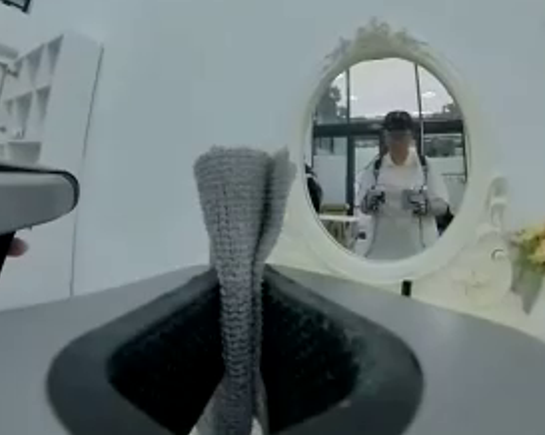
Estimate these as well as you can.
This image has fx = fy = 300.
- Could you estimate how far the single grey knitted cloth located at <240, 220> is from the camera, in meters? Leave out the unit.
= 0.105
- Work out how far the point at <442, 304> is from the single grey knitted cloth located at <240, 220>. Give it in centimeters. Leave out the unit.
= 83.1
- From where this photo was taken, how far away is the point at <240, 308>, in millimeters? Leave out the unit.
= 109
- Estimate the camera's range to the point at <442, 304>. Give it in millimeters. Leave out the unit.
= 765
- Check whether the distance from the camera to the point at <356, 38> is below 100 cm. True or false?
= true
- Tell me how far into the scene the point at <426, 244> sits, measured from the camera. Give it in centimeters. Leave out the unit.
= 81.1
